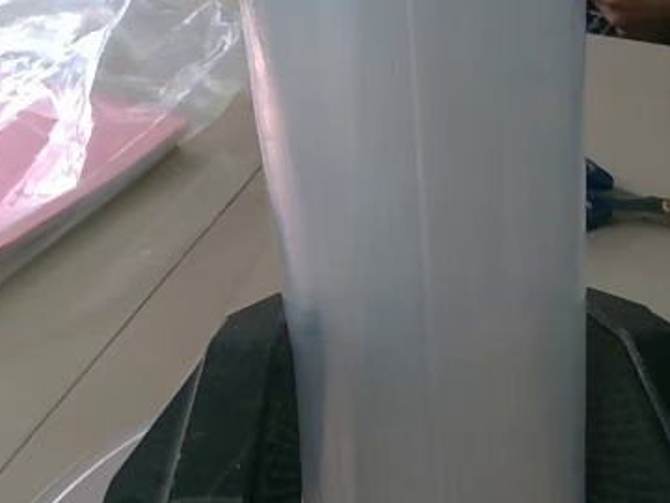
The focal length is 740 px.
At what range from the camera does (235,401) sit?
70 millimetres

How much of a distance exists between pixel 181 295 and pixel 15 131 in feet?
0.421

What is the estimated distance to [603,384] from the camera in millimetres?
74

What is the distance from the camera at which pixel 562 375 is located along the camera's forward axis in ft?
0.251

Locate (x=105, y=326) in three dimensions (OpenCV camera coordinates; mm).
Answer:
(-88, 29, 283)

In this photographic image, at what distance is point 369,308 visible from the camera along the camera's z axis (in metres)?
0.076

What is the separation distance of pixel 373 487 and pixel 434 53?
0.151 ft

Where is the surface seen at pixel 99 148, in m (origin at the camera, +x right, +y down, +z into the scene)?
(-0.111, -0.049, 0.353)

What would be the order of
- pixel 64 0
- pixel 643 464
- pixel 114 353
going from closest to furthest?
pixel 643 464 < pixel 114 353 < pixel 64 0

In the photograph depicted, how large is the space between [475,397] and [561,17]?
0.127 feet

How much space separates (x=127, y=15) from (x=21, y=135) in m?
0.091

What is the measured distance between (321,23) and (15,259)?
0.871 ft

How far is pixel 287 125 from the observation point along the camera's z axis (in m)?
0.077

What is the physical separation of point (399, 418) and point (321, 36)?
40 millimetres

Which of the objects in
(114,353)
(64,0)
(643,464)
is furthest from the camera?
(64,0)

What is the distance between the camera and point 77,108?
365mm

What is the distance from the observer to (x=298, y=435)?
0.085 metres

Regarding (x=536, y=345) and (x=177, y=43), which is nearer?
(x=536, y=345)

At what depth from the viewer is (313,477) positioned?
0.085 meters

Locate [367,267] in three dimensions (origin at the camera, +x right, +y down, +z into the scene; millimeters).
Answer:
(3, 2, 75)

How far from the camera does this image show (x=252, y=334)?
81mm

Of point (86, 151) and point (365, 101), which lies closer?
point (365, 101)

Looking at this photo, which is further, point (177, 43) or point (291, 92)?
point (177, 43)
